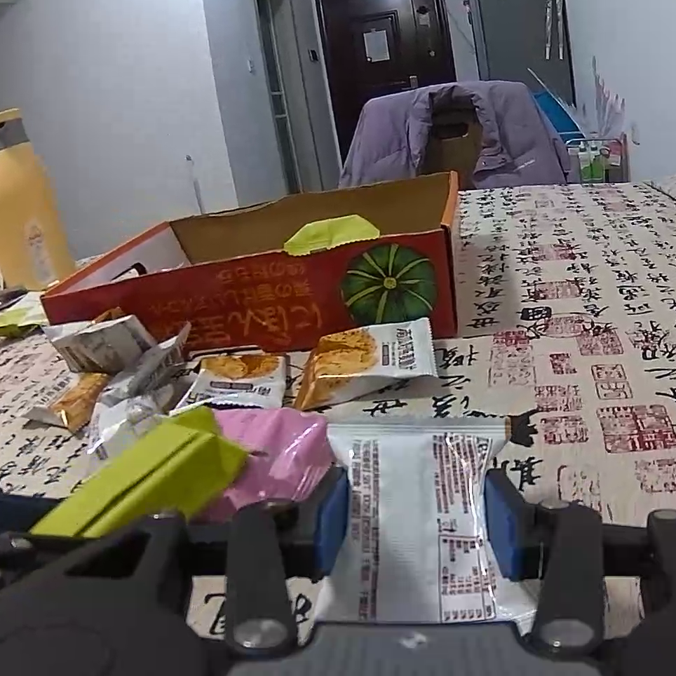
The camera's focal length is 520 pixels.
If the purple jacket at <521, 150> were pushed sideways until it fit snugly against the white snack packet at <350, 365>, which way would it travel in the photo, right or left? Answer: Left.
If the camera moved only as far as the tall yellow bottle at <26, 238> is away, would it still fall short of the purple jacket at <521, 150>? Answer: Yes.
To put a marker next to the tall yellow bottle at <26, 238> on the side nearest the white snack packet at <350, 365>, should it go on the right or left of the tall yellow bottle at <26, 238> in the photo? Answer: Right.
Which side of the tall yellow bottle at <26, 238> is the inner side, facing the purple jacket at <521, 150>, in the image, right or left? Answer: Right.
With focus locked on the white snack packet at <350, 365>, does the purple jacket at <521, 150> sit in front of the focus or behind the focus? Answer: Behind the focus.
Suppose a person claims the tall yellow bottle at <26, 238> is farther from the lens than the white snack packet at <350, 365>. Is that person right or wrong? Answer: Right.
